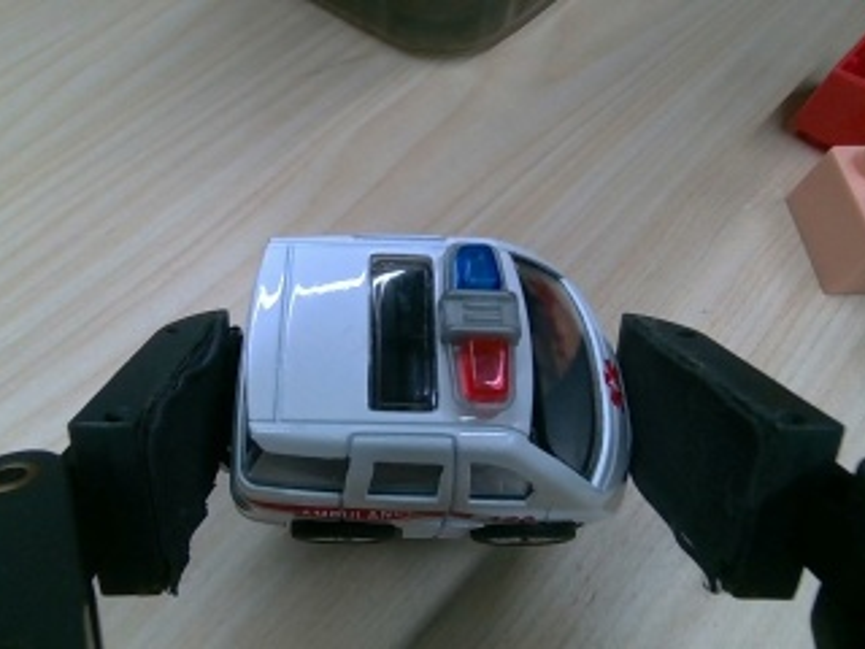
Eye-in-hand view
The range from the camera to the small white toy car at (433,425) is 3 inches.
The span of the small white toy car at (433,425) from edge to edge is 2 inches.
